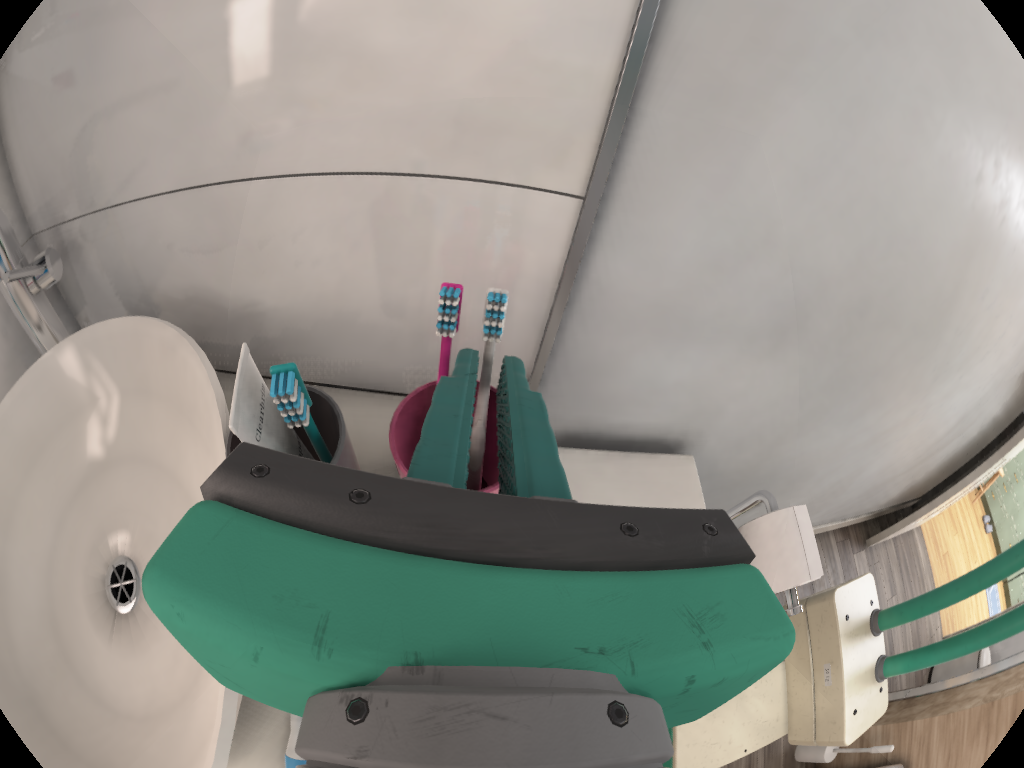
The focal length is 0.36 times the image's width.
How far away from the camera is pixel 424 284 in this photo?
24.7 centimetres

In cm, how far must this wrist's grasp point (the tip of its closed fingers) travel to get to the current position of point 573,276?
9.1

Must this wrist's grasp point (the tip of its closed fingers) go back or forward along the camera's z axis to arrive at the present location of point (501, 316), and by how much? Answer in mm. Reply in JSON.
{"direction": "back", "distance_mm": 22}

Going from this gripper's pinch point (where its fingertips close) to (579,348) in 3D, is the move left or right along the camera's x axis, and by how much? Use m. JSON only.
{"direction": "right", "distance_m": 0.071}

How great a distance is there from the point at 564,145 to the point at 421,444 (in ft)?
0.563

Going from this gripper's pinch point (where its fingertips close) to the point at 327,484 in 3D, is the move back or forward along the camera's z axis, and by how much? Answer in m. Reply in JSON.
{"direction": "back", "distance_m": 0.140}

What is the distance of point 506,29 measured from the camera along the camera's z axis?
0.119 metres

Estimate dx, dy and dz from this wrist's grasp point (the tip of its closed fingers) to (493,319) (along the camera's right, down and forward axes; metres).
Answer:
(0.004, -0.027, -0.018)

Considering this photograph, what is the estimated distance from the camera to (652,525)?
0.077m

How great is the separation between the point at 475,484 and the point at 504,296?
0.133 meters

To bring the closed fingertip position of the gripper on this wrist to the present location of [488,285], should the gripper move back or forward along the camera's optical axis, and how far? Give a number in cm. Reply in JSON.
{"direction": "forward", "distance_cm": 4.0}

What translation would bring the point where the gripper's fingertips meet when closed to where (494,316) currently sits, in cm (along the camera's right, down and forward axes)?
(0.5, -2.8, -2.3)

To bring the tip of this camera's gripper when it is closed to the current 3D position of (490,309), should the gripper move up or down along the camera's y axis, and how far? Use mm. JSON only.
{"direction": "up", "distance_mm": 31}

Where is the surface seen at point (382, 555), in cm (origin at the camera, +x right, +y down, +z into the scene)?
(-2.2, 2.9, 5.5)

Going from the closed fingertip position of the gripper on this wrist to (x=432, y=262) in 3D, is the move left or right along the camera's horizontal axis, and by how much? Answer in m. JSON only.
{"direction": "left", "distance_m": 0.040}

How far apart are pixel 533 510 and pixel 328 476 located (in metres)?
0.045

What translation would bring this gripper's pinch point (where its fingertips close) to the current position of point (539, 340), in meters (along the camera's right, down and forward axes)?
(0.035, -0.028, 0.081)

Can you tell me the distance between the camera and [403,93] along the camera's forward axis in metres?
0.145

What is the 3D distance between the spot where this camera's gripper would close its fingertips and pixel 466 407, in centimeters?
7.2

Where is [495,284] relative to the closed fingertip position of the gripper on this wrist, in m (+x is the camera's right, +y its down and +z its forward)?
(0.002, -0.062, 0.039)
